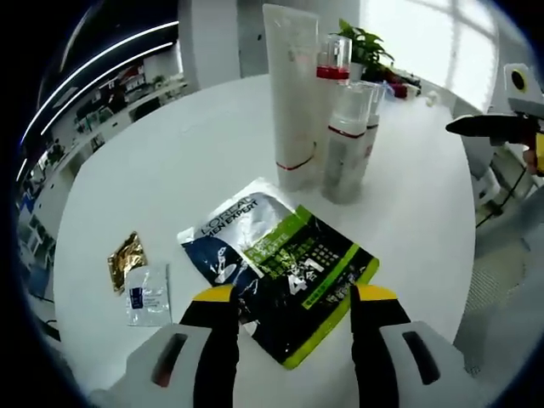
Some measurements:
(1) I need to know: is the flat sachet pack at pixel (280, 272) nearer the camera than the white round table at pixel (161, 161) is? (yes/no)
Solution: yes
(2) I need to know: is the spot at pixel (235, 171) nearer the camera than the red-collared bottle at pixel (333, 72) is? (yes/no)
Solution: no
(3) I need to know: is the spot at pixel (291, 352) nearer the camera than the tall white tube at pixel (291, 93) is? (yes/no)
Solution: yes
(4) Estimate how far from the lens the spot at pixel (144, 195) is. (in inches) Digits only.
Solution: 8
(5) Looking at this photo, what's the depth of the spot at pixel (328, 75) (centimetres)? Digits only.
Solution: 13
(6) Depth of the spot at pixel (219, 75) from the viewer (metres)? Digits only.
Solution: 1.94
